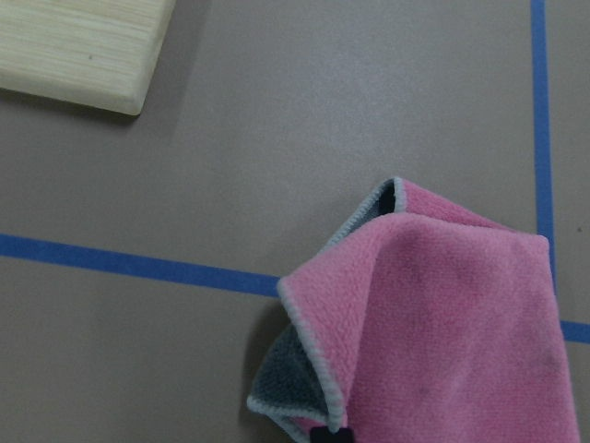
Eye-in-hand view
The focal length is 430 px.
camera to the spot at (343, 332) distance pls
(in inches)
about 6.1 inches
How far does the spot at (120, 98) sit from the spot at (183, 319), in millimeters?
about 114 millimeters
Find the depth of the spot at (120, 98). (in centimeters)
about 21.3 centimeters
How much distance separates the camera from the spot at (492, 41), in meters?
about 0.267 meters
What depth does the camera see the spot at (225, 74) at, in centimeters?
about 23.8 centimeters
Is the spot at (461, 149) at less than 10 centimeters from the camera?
no
